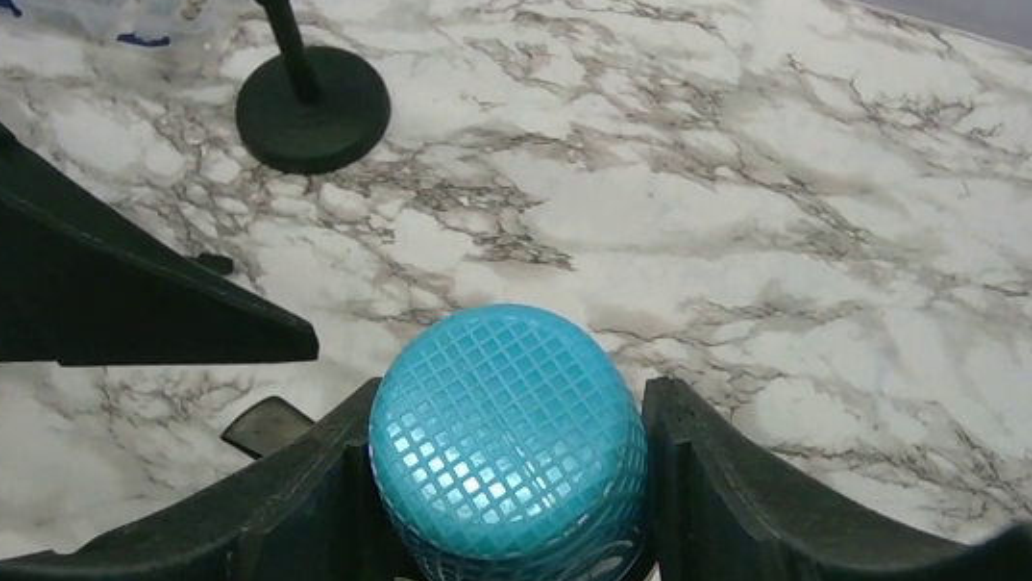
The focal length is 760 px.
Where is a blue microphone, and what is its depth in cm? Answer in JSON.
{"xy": [506, 435], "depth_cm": 10.3}
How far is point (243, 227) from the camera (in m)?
0.508
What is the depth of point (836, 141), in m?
0.563
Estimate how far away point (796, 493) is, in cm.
8.8
